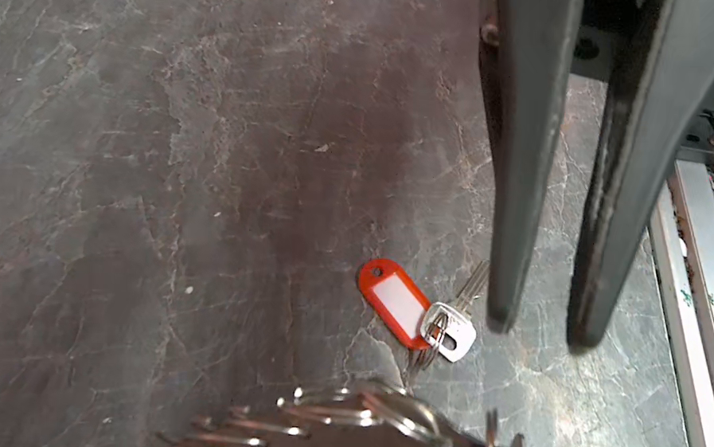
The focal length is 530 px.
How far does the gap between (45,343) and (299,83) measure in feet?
0.558

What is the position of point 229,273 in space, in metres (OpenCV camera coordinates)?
(-0.052, 0.020, 0.264)

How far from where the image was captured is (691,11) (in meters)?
0.072

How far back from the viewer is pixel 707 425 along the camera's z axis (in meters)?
0.216

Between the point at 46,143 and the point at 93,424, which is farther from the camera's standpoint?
the point at 46,143

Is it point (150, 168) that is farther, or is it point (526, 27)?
point (150, 168)

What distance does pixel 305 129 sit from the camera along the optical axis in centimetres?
31.2

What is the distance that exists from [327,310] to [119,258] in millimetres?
93

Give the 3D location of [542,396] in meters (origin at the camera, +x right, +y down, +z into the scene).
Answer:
(0.081, 0.071, 0.227)

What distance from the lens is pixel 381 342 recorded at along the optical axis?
243 mm

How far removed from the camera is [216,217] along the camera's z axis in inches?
11.03

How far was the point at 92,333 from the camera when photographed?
0.821ft

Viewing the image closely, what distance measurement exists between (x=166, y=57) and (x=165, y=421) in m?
0.199

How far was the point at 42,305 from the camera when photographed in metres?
0.258

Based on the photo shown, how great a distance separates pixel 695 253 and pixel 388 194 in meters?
0.171

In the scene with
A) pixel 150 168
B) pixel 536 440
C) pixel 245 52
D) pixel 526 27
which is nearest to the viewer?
pixel 526 27

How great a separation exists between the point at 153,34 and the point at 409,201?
186mm

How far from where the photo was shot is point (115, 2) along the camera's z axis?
369mm

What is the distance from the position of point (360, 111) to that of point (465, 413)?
0.171 metres

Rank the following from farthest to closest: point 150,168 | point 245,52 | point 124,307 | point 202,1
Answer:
point 202,1 → point 245,52 → point 150,168 → point 124,307

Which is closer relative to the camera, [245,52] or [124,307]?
[124,307]

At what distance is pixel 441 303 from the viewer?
0.249 meters

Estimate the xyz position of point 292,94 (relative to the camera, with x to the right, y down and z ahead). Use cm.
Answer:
(-3.3, -7.1, 32.8)
